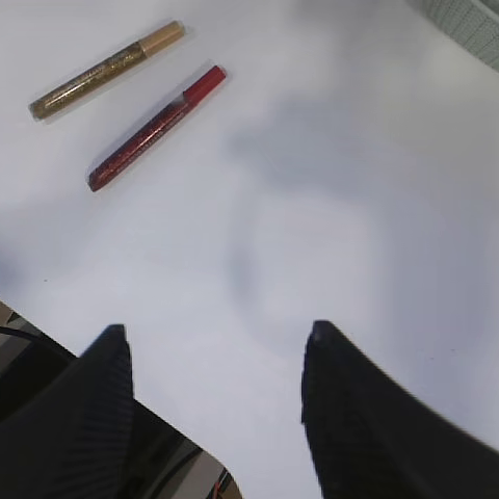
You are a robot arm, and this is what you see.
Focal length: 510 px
Which horizontal and vertical shift centers the end effector on the green basket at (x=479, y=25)? -> Right by 16.0 centimetres, then up by 5.8 centimetres
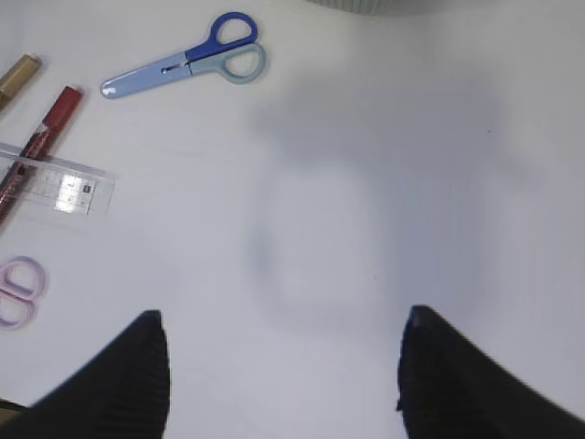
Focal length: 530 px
Which horizontal and vertical shift centers the end effector on the scissors at (x=209, y=57)? -> Left by 4.6 centimetres, then up by 1.6 centimetres
